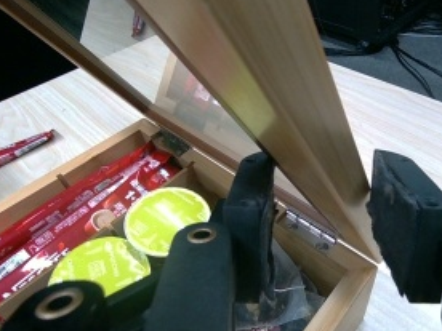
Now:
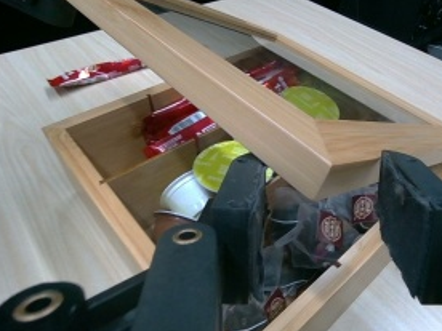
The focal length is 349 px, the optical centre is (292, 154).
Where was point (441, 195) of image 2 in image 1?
on the gripper
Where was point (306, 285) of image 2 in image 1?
out of view
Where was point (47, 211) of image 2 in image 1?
out of view
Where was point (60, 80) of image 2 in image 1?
out of view
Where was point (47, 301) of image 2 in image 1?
on the gripper
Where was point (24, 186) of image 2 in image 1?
out of view
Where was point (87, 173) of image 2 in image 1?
out of view
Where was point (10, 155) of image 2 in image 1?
out of view
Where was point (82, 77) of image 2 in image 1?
out of view
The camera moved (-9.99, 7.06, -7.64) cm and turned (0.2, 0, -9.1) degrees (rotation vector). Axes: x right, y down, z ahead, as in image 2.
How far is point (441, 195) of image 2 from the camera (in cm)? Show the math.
Match in image 1: it moves with the camera, so can't triangulate
Depth ≈ 7.4 cm
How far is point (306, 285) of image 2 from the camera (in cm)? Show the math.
Match in image 1: out of view, so can't triangulate
Depth ≈ 22.8 cm
